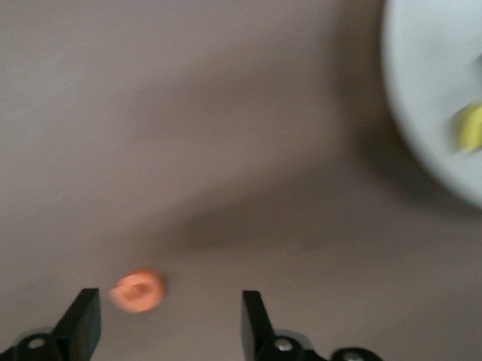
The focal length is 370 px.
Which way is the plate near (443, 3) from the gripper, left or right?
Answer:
Right
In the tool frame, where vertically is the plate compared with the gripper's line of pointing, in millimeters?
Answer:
Up: 141 millimeters
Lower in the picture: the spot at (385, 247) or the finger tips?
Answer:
The finger tips
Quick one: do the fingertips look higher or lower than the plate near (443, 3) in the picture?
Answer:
Lower
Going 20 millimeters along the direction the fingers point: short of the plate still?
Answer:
Yep
